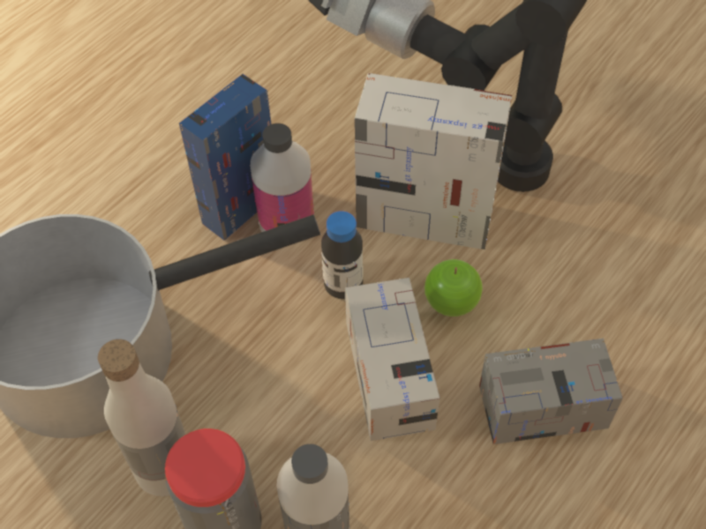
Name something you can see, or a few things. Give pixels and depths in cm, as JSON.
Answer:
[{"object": "bottle", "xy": [313, 490], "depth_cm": 83.4}]

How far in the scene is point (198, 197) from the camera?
1115 mm

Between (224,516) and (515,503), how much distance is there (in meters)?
0.292

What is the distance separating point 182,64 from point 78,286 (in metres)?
0.354

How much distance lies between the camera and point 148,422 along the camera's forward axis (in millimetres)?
859

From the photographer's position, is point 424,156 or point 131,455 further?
point 424,156

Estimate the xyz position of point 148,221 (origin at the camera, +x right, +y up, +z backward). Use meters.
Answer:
(-0.237, 0.050, -1.164)

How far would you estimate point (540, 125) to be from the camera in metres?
1.093

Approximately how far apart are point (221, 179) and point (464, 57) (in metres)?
0.286

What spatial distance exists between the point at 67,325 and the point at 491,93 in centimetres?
51.3

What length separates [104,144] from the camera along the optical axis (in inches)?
48.45

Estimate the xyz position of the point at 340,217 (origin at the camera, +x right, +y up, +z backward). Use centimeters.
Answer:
(-1.3, 4.8, -102.5)

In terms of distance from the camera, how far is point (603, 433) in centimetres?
101.0

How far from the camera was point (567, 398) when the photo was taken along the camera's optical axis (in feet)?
3.134

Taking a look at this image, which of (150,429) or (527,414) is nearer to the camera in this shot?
(150,429)

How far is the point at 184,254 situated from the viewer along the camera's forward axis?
113.8 centimetres

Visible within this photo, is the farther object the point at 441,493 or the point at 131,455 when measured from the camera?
the point at 441,493

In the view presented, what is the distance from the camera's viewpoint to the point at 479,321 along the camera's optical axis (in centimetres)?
108.5
